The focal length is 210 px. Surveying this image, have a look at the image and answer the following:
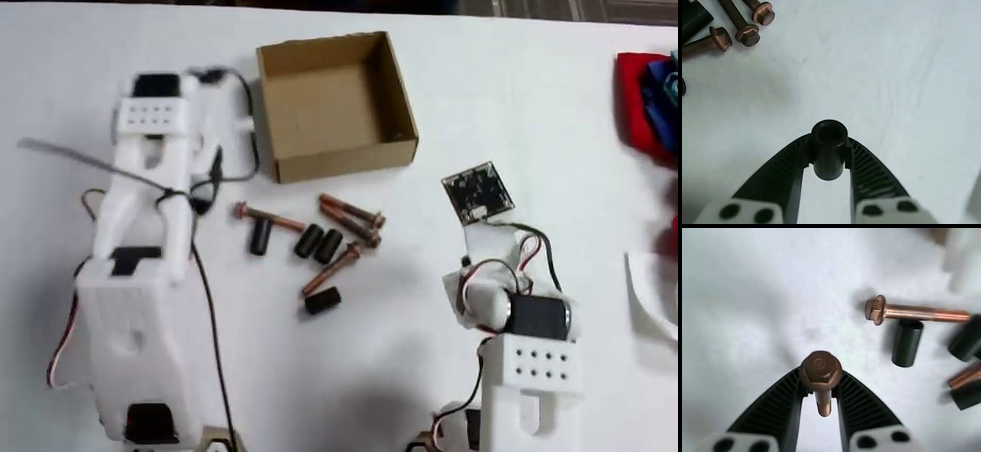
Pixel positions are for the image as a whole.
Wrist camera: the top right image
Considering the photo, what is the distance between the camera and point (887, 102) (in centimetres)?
20.9

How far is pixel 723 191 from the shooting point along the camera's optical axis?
181 millimetres

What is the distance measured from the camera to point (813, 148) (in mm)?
119

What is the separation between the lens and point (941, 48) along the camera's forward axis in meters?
0.22

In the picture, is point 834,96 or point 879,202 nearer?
point 879,202

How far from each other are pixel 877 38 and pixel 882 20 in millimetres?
19

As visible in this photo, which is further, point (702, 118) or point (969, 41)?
point (969, 41)

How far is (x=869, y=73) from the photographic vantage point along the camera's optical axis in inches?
8.10

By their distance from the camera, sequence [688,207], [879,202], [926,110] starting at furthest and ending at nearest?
1. [926,110]
2. [688,207]
3. [879,202]

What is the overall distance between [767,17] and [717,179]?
0.469ft

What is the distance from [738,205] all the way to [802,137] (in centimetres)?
5.7

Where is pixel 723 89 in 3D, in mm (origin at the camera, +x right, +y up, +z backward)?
(-96, 20, -181)

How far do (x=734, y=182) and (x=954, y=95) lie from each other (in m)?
0.23

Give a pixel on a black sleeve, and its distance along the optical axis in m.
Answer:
(829,161), 0.119 m

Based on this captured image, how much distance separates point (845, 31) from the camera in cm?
20.2

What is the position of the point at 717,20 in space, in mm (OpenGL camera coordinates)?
(-102, 78, -180)

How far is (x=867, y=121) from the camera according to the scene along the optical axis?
205 mm

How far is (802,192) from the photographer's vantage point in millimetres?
193
